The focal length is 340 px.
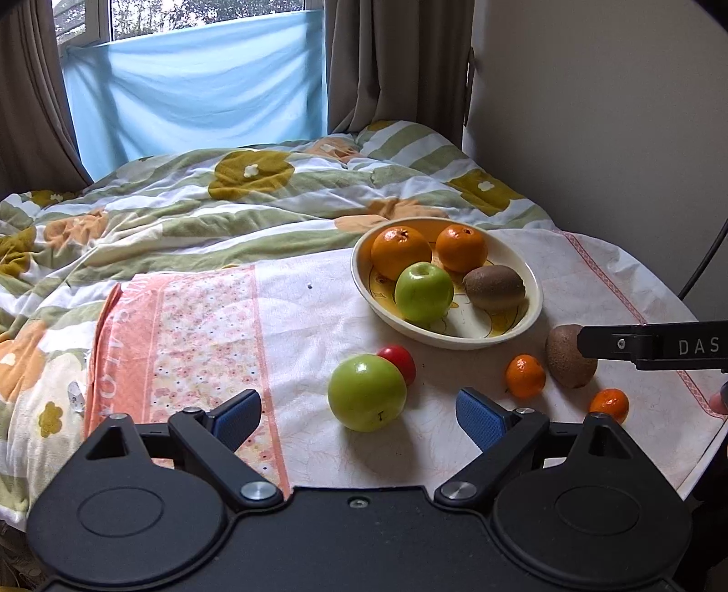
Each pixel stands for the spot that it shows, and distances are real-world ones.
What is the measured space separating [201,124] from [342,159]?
71.5 centimetres

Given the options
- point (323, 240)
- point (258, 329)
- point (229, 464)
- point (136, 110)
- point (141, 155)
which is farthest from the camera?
point (141, 155)

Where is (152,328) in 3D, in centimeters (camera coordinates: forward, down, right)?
(30.8, 1.3, -21.5)

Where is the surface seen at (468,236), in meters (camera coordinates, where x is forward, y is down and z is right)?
(0.349, -0.087, 0.120)

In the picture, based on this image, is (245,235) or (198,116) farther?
(198,116)

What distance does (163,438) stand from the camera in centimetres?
8.6

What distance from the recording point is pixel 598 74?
623mm

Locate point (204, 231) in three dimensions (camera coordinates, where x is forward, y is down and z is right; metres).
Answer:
(0.745, -0.205, -0.373)

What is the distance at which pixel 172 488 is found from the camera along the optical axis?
0.056m

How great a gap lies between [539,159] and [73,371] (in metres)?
1.468

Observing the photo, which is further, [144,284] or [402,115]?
[402,115]

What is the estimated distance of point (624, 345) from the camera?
13.4cm

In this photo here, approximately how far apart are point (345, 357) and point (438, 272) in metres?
0.111

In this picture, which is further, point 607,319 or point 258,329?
point 607,319

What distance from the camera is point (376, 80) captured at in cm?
105.5

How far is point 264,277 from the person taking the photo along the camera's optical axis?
1.205 ft

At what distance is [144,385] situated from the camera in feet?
0.851

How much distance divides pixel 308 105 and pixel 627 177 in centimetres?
130.3

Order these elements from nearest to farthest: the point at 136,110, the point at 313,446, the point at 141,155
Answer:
1. the point at 313,446
2. the point at 136,110
3. the point at 141,155

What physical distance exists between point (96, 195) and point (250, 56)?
84.5 centimetres

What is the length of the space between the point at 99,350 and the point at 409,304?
0.306m

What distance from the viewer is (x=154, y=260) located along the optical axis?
2.271 feet

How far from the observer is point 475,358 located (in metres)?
0.299
